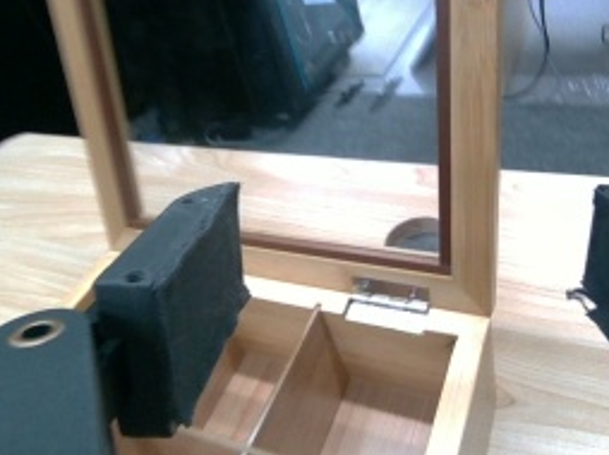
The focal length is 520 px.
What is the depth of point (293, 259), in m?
0.260
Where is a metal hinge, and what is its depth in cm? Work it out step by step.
Location: (389, 305)
Edges: (350, 298), (428, 312)
Apparent size = sqrt((428 - 350)^2 + (312 - 298)^2) = 79 px
Actual size: about 3.8 cm
Depth = focal length * actual size / apparent size = 520 * 3.8 / 79 = 25.0 cm
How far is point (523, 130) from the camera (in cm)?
153.2
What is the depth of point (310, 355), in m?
0.246
